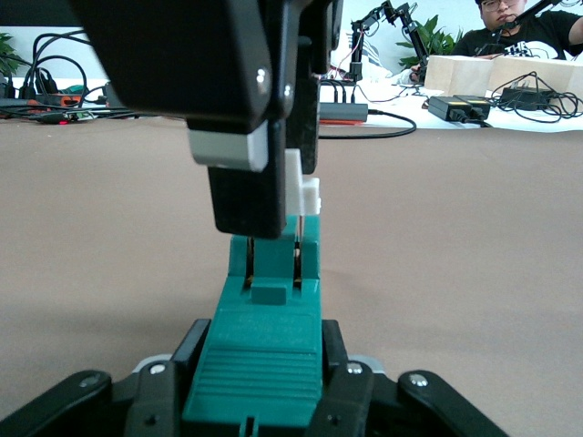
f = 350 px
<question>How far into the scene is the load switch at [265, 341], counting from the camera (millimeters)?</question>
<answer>129 mm</answer>
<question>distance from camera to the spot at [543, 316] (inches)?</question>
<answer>7.3 in</answer>
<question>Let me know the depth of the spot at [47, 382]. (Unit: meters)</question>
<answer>0.149 m</answer>
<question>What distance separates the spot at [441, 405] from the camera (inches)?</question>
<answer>3.8 in</answer>
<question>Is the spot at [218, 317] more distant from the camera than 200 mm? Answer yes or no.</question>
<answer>no</answer>
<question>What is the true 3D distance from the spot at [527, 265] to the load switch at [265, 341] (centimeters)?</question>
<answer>19.2 cm</answer>
